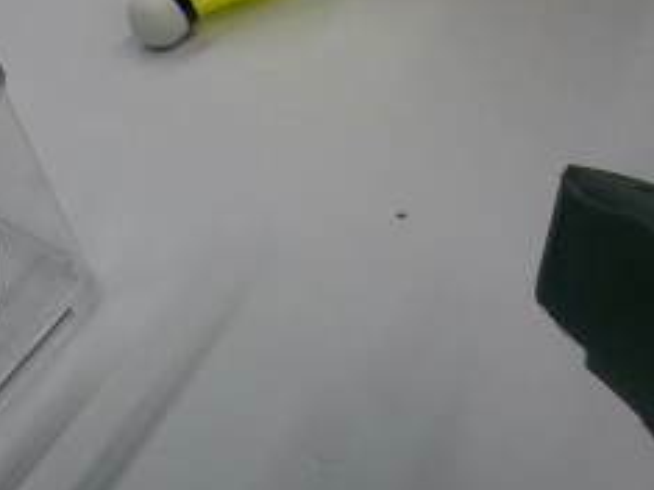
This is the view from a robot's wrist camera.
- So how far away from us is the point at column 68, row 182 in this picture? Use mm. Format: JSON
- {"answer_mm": 203}
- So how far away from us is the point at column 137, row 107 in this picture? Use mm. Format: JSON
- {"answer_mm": 228}
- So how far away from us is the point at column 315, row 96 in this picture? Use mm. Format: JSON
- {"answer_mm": 230}
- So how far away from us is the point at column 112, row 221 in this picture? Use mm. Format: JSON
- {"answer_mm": 191}
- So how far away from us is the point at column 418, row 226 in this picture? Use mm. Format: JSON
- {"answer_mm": 190}
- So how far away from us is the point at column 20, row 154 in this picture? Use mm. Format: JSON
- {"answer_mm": 125}
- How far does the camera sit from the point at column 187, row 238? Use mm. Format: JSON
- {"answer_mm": 187}
